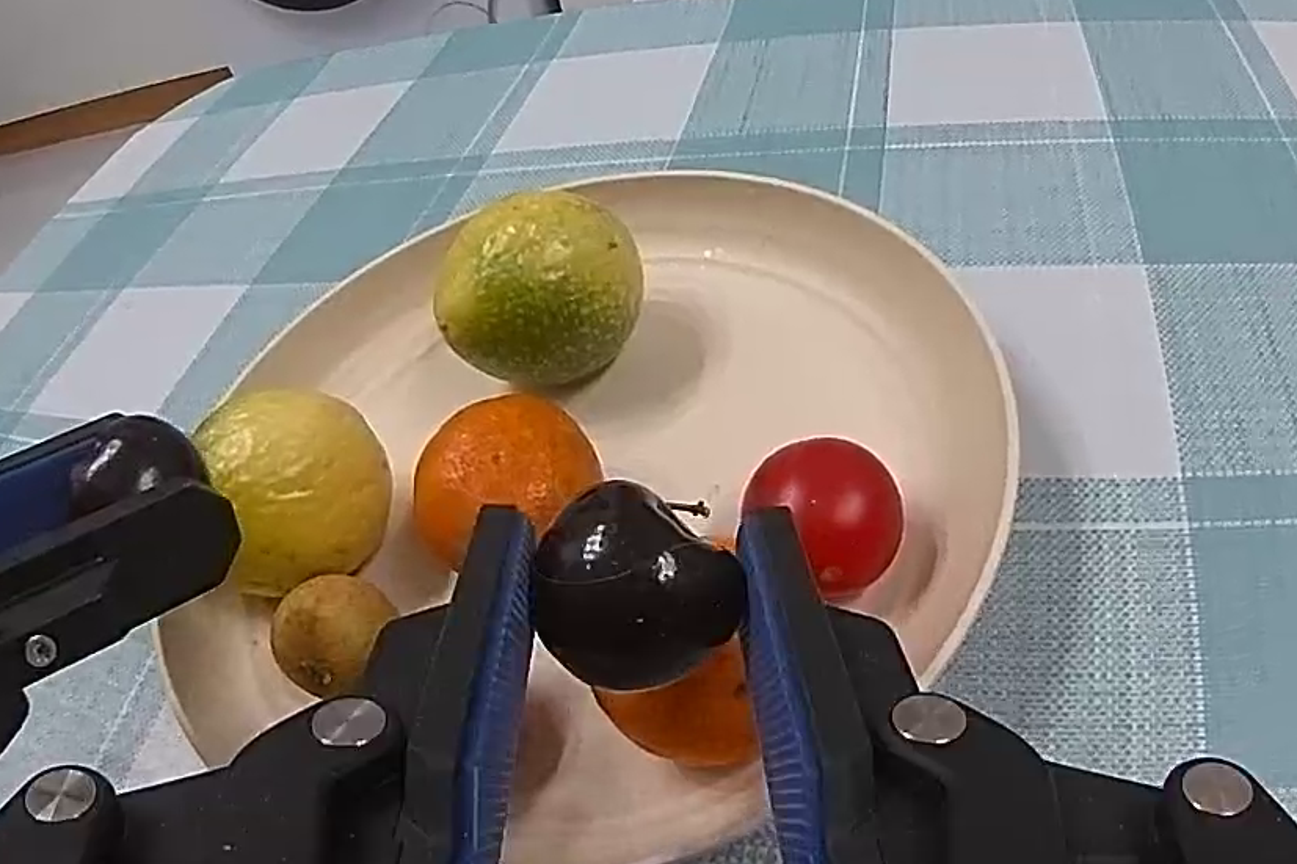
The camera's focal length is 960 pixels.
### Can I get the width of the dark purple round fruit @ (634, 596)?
About 2.5 cm

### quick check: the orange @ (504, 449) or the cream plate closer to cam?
The orange

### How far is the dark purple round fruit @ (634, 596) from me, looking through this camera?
About 11.2 cm

